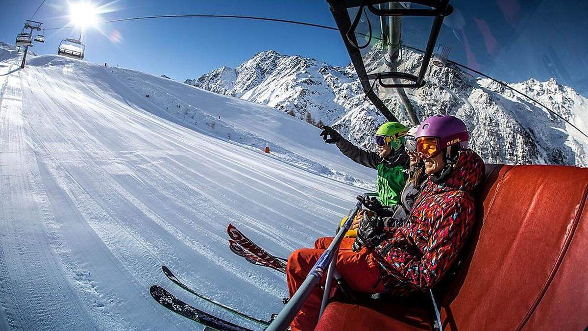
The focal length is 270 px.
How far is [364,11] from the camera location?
2895 millimetres

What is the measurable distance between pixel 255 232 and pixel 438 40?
3.02 meters

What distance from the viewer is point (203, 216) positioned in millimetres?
3348

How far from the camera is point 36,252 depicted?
82.0 inches

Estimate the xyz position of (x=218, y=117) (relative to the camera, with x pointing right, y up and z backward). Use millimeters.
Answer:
(-4679, 2938, -16578)

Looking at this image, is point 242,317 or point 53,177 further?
point 53,177

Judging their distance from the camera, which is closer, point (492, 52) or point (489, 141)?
point (492, 52)

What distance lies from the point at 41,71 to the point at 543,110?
37785 mm

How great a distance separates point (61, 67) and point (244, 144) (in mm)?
20717

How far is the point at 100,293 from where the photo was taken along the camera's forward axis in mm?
1809

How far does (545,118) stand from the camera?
103 ft

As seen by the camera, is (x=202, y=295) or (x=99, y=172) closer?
(x=202, y=295)

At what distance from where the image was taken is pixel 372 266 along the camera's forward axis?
1.45 metres

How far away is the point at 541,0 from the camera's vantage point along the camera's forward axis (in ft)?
6.93

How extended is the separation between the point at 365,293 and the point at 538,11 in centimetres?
263

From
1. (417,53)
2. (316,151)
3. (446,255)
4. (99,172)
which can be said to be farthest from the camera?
(316,151)

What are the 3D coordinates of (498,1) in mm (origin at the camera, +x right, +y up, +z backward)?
(1792, 1434, -2350)

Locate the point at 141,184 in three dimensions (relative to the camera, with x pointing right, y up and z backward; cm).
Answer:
(-229, -29, -403)

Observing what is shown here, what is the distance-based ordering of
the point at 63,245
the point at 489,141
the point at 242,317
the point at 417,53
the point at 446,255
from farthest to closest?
the point at 489,141 → the point at 417,53 → the point at 63,245 → the point at 242,317 → the point at 446,255

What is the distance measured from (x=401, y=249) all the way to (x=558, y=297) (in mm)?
680

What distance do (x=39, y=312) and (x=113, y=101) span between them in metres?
15.4

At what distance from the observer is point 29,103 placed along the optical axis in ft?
27.2

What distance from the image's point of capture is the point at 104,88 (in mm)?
17406
